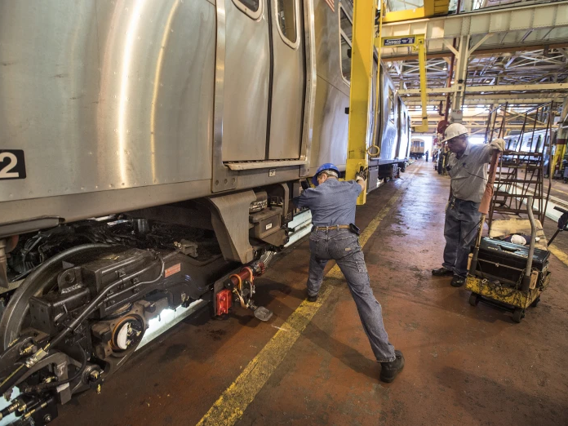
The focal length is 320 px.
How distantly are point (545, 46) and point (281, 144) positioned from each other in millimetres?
16579

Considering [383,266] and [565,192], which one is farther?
[565,192]

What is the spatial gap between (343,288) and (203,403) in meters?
2.22

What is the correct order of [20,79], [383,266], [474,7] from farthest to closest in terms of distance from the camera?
1. [474,7]
2. [383,266]
3. [20,79]

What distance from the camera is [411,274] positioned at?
4.40m

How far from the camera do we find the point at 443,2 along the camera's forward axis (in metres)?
5.26

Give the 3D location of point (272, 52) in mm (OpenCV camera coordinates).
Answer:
(-97, -1284, 2530)

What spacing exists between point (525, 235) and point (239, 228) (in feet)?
12.3

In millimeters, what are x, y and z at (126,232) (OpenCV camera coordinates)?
(-1384, 175, 2733)

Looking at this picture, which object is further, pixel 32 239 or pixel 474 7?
pixel 474 7

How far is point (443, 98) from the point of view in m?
23.8

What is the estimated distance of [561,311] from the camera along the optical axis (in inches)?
140

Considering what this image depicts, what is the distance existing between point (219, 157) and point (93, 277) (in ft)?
3.26

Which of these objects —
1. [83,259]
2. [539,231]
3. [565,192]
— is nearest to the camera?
[83,259]

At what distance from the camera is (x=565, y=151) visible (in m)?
18.2

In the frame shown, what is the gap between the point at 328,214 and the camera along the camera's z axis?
280 cm

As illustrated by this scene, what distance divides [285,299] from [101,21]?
2998 mm

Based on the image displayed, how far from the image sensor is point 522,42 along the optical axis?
43.6 feet

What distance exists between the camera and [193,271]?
8.01 ft

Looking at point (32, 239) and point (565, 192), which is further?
point (565, 192)

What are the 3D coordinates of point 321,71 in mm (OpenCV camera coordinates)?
(421, -1579, 3537)

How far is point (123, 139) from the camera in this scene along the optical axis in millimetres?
1395

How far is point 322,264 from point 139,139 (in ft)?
8.02
